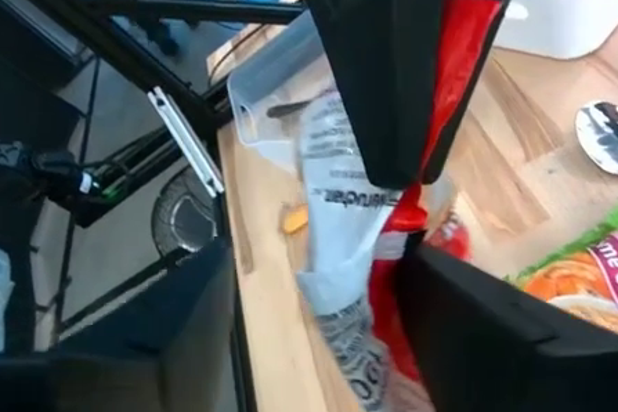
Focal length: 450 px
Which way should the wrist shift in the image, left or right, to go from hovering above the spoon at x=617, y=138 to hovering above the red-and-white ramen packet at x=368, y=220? left
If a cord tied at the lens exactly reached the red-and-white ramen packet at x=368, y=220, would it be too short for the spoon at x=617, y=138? yes
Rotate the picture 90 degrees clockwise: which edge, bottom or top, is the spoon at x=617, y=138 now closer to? bottom
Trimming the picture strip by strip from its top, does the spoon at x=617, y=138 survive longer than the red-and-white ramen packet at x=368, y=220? no
